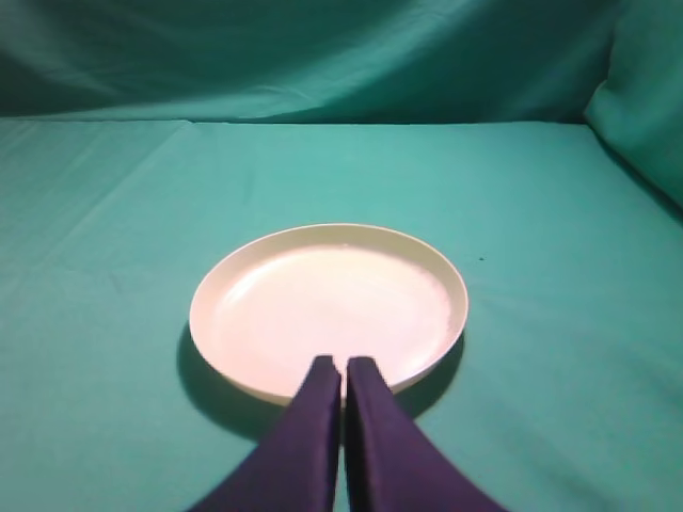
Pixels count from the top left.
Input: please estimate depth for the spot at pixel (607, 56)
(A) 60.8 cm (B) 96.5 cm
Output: A
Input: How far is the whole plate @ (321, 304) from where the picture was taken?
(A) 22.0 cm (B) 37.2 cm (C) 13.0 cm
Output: B
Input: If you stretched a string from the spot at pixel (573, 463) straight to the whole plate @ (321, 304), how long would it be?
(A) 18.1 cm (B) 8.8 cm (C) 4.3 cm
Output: A
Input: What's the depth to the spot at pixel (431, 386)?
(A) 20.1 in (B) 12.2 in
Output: B
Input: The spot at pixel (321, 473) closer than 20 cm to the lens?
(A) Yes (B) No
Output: A
